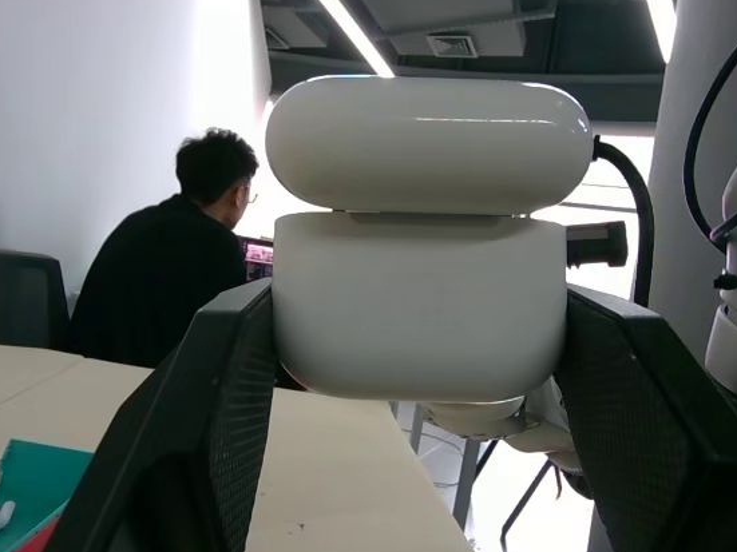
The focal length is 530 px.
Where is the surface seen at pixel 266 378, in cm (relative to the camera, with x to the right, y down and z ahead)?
(-1.6, 1.7, 8.6)

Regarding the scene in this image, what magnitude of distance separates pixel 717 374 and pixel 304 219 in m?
0.293

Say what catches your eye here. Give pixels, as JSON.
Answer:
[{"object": "seated person", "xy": [167, 276]}]

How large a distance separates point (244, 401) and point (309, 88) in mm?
47

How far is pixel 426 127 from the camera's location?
0.076 m

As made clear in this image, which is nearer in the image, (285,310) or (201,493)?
(201,493)

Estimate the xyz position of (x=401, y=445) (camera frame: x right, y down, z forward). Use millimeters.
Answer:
(36, 183, 569)

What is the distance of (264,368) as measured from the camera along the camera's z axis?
84 mm

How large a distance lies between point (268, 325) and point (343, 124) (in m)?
0.034

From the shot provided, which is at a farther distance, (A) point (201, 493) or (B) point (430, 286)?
(B) point (430, 286)

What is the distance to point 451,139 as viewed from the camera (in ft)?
0.250

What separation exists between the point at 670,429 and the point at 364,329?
0.147ft

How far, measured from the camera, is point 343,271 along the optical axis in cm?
8.6

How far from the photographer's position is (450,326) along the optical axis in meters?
0.085

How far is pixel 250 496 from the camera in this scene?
0.077m

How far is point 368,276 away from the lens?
8.6 centimetres

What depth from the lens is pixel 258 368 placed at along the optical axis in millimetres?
80
